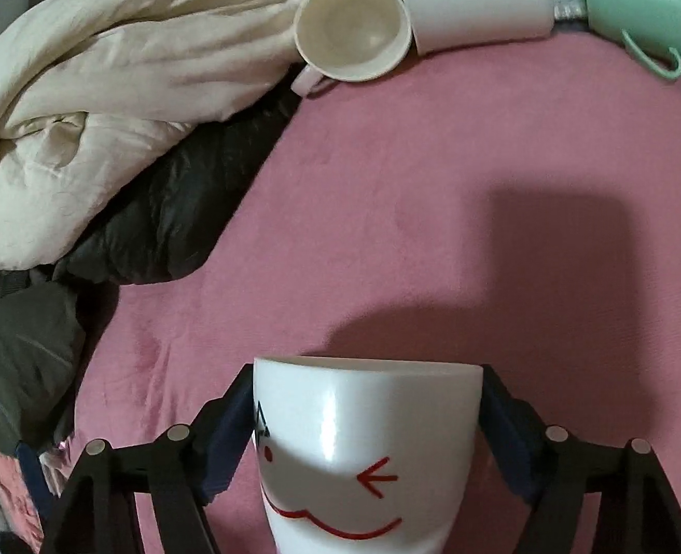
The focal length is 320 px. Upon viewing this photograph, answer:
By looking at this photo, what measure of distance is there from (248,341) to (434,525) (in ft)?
0.477

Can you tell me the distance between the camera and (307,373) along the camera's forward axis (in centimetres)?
7.4

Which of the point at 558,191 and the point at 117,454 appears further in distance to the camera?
the point at 558,191

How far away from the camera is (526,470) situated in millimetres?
60

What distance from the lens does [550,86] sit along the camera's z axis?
0.144 m

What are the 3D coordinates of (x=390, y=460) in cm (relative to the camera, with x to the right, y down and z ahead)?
(1.2, 4.5, 6.8)

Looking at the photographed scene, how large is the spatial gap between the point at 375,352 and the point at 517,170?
0.119 metres

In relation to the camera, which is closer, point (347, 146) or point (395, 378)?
point (395, 378)

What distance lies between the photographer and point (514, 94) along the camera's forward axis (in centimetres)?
15.4

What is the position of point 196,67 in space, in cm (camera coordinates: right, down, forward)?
(-10.4, -14.6, 17.2)

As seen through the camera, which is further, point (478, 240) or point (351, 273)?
point (351, 273)

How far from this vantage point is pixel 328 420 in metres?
0.070

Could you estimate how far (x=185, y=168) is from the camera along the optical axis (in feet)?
0.692

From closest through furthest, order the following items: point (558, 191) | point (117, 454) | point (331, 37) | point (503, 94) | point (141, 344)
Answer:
point (117, 454) → point (558, 191) → point (503, 94) → point (331, 37) → point (141, 344)

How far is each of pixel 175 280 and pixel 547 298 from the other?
28.1 centimetres

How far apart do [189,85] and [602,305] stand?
0.278 meters

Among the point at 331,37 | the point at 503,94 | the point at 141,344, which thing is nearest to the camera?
the point at 503,94

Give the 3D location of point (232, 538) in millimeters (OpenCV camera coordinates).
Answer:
(-76, 169, 148)

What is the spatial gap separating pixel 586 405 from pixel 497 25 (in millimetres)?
238

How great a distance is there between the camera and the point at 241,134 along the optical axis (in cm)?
22.5

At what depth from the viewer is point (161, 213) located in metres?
0.212

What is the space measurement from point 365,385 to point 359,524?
0.041 m

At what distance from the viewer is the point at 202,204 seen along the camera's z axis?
0.720 feet
